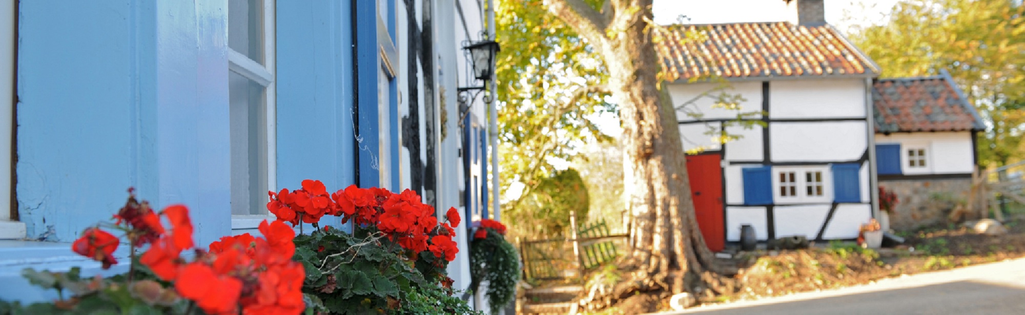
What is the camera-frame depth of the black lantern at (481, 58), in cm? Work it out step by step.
Edge pixels: (482, 40), (482, 80)
True span parallel to the image plane ≈ 28.6 cm
Span in pixels = 80 - 40 = 40 px
Focal length ≈ 780 px
Distance = focal length · true span / span in pixels = 780 · 28.6 / 40 = 557.7 cm
